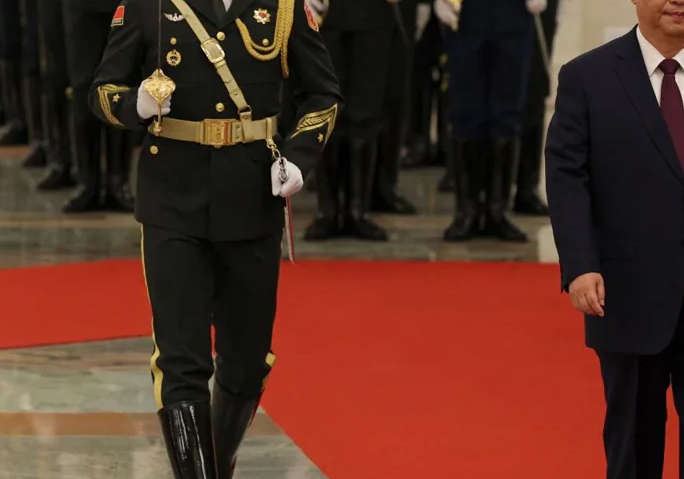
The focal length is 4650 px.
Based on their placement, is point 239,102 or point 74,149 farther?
point 74,149

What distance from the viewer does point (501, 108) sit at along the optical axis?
21.1m

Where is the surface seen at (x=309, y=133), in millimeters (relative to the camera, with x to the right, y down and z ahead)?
(-75, -244, 10712)

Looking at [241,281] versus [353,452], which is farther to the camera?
[353,452]

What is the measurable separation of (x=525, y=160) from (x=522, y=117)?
2.45 meters

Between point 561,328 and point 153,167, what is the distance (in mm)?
6468

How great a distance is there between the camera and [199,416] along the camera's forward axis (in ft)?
34.7

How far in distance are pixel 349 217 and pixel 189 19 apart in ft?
36.4

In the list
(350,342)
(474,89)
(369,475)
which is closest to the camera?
(369,475)

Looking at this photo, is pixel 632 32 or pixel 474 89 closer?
pixel 632 32

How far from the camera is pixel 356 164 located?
842 inches

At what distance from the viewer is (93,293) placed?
1824 cm

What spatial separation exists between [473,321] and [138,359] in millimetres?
1999

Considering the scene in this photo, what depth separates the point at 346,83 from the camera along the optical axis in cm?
2127

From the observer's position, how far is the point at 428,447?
12.9m

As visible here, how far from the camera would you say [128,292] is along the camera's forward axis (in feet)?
60.1

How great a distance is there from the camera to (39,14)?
24.4m

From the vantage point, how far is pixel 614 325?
9235 millimetres

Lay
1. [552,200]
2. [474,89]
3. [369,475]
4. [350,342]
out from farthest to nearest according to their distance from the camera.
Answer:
[474,89] > [350,342] > [369,475] > [552,200]

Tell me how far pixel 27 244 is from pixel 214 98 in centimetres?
1046

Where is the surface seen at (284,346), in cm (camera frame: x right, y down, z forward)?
(-20, 37, 1597)

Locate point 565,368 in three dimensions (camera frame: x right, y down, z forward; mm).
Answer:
(740, 427, 15434)

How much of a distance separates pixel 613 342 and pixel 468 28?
1171 centimetres
